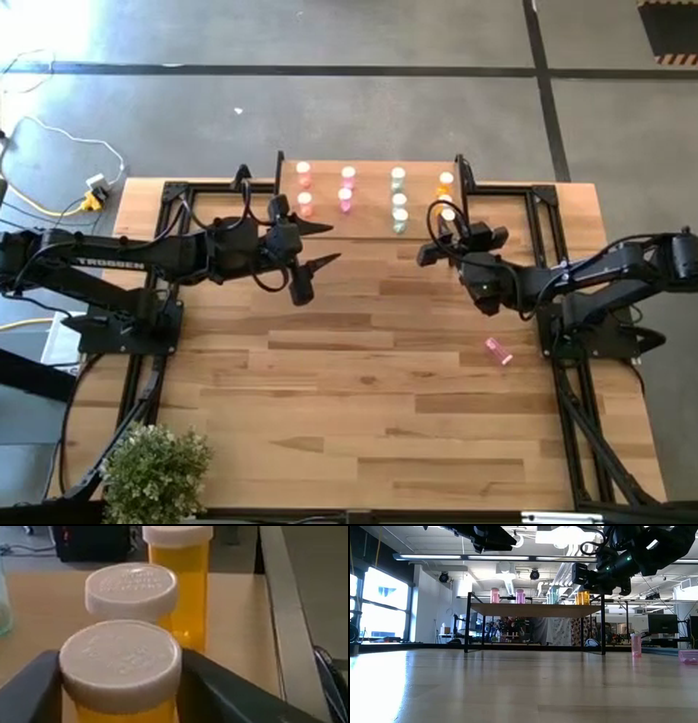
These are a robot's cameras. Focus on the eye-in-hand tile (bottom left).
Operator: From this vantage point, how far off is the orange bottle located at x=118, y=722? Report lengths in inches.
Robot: Around 3.6 inches.
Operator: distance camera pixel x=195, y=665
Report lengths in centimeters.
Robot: Around 9.9 centimeters.
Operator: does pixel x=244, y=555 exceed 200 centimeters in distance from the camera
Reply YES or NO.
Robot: YES.
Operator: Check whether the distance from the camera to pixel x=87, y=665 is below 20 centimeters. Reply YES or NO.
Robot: YES.
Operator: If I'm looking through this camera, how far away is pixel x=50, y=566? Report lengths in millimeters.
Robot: Around 2749 millimeters.
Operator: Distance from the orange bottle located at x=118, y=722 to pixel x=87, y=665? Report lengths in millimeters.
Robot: Around 13 millimeters.
